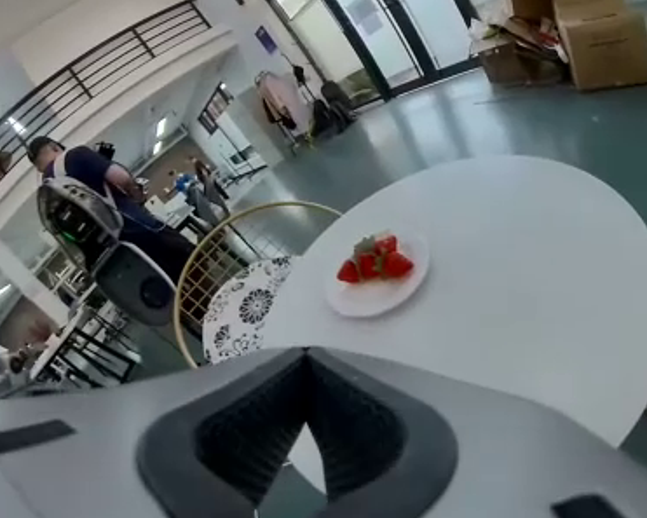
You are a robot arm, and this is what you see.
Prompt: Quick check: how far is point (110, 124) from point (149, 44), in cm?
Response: 164.9 centimetres

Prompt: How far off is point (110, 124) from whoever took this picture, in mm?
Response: 3145 millimetres

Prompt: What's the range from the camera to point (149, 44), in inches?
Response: 124.5 inches

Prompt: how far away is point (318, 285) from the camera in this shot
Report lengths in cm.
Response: 42.3 centimetres

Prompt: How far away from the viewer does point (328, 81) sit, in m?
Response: 3.855 metres

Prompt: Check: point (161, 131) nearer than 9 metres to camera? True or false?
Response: true

